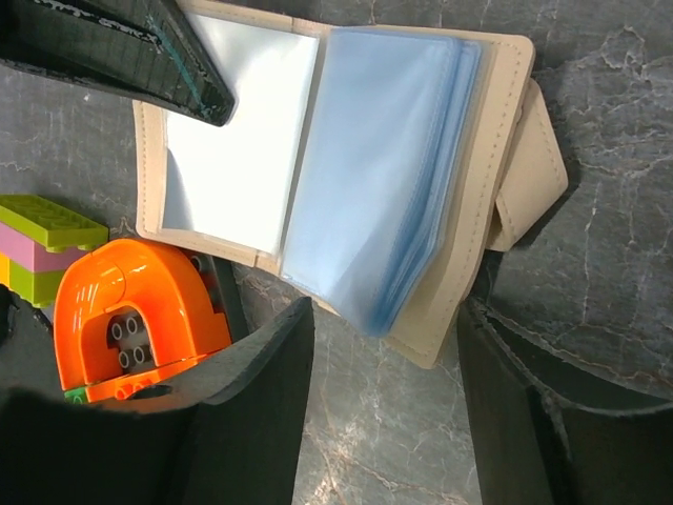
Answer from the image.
The straight-line distance between the gripper tips and the orange toy is 13.1 cm.
